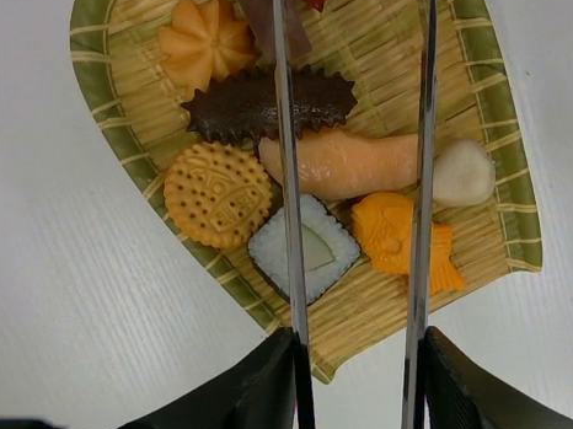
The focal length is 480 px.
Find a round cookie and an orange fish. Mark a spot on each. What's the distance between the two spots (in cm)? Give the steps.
Round cookie: at (218, 187), depth ≈ 21.3 cm
Orange fish: at (381, 218), depth ≈ 22.2 cm
Offset across the image ≈ 7.4 cm
Depth offset = 22.2 - 21.3 = 0.9 cm
Distance = √(offset across the image² + depth offset²) = √(7.4² + 0.9²) = 7.5 cm
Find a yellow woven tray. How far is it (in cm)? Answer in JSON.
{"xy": [365, 36], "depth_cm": 21.9}
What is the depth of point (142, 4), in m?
0.20
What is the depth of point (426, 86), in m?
0.22
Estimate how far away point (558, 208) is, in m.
0.26
